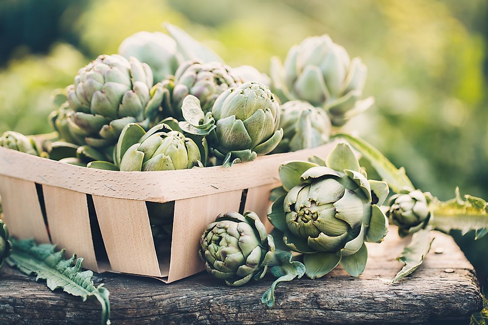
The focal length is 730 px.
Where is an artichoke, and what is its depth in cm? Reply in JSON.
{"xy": [329, 212], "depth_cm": 54.7}
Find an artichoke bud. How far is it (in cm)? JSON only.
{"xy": [322, 78], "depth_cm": 68.7}
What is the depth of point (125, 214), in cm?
54.4
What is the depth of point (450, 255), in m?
0.639
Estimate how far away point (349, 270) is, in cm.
57.5
